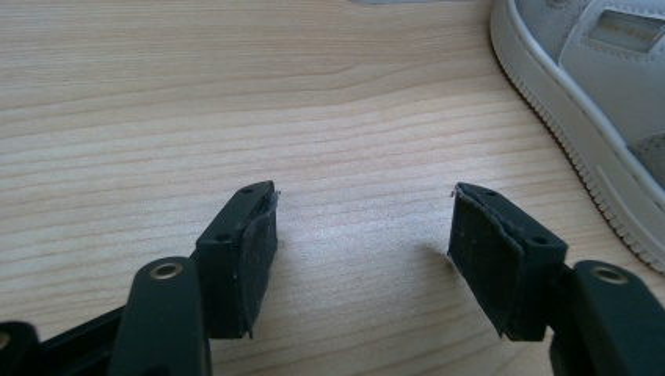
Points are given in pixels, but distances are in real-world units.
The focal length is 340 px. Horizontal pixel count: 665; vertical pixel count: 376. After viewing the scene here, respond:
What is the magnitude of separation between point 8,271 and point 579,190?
0.190 meters

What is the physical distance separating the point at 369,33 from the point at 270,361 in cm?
14.9

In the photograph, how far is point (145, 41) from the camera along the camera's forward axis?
15.5 centimetres

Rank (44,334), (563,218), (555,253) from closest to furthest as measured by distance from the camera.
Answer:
(555,253), (44,334), (563,218)

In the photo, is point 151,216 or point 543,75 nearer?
point 151,216

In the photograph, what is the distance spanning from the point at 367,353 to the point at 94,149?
0.385ft

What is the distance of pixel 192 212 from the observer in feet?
0.369

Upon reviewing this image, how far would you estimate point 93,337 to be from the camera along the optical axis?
0.199ft

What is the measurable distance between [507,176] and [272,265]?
92 mm

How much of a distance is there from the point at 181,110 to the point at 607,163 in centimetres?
15.7

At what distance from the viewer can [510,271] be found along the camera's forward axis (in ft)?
0.224

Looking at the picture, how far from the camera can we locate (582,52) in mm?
119

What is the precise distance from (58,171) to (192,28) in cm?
8.8

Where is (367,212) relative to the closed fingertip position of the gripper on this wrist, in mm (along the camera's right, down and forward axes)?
(2, 1, 3)

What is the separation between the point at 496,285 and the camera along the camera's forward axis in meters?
0.073

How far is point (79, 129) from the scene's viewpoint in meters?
0.128

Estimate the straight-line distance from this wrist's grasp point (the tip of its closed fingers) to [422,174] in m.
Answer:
0.029

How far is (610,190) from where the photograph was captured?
0.114m

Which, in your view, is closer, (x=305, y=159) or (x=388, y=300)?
(x=388, y=300)

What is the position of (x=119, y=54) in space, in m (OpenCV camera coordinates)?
(-0.095, -0.060, 0.150)

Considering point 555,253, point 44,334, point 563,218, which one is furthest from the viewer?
point 563,218

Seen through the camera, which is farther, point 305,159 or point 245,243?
point 305,159

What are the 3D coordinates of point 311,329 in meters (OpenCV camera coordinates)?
(-0.006, 0.040, 0.096)

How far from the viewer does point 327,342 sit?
95mm

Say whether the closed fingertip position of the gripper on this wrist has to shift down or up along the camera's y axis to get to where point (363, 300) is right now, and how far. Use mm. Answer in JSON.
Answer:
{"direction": "down", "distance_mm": 26}

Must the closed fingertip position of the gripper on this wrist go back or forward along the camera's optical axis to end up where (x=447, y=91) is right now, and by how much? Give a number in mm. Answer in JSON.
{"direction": "forward", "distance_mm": 36}

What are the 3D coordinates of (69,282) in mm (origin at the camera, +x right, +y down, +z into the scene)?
(-77, 28, 99)
